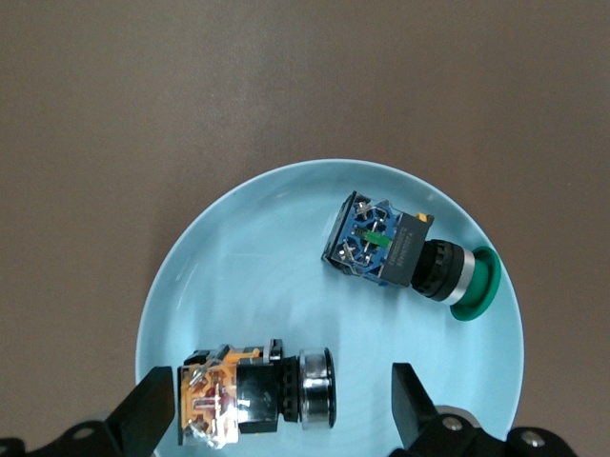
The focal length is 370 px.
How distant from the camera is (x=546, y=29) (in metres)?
0.22

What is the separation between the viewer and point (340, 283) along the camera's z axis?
19.3cm

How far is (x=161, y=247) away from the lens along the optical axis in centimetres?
18.5

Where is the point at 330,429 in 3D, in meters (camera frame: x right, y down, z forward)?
(0.011, 0.100, 0.187)

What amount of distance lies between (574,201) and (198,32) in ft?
0.77

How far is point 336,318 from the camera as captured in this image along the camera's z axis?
0.19 m

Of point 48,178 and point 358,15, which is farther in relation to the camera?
point 358,15

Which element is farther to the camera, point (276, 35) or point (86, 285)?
point (276, 35)

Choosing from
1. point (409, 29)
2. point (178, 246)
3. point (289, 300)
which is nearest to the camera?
point (178, 246)

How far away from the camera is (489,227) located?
0.21 meters

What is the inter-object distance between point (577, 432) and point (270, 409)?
0.589ft

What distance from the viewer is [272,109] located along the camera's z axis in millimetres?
197

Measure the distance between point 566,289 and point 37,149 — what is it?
29.4 centimetres

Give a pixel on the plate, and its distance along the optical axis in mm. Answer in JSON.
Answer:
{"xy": [268, 256], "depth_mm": 189}

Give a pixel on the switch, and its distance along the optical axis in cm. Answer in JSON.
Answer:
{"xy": [251, 391], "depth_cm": 15.1}

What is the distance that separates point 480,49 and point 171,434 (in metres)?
0.26

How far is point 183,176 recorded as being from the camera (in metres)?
0.19

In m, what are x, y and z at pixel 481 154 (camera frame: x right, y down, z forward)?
(0.099, -0.045, 0.210)

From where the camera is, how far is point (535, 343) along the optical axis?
206 millimetres
